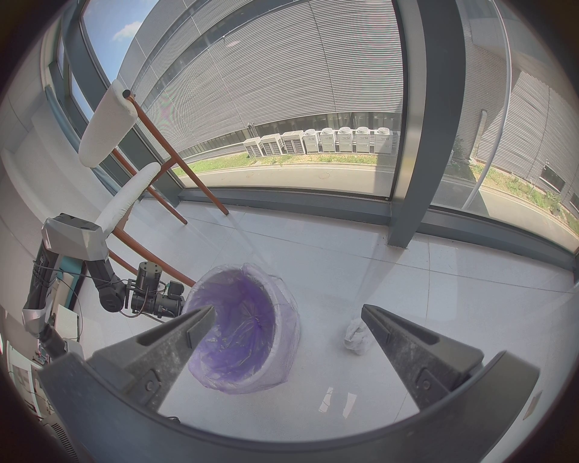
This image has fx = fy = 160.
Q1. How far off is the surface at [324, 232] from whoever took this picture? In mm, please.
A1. 567

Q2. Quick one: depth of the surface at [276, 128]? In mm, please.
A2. 468

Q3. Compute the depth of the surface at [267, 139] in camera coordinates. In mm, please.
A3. 518

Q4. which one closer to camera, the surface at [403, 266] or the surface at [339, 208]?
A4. surface at [403, 266]

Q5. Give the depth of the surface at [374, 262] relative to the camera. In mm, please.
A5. 447

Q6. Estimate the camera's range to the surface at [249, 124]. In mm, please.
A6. 483

